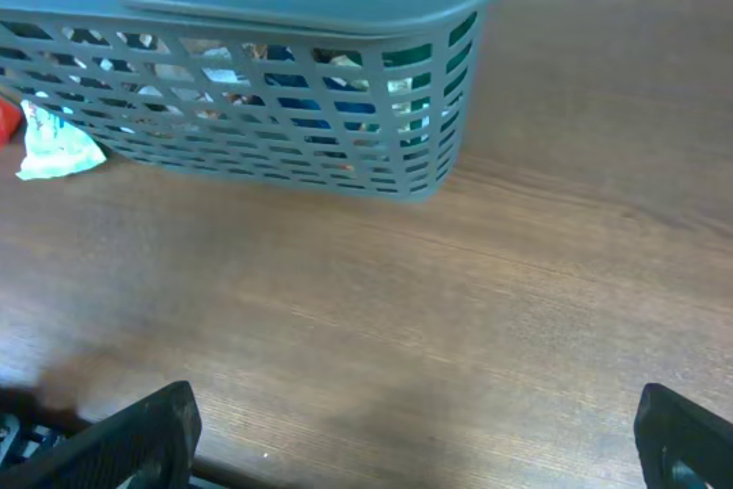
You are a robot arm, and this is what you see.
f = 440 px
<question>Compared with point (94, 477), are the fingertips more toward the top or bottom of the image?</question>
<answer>Top</answer>
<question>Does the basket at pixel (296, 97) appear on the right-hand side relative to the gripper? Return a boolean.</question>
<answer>False</answer>
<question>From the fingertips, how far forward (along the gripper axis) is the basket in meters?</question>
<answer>0.205 m</answer>
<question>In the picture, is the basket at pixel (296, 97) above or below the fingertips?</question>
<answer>Above</answer>
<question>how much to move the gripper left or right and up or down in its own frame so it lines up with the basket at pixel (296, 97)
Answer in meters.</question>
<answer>0.075 m left, then 0.041 m up</answer>
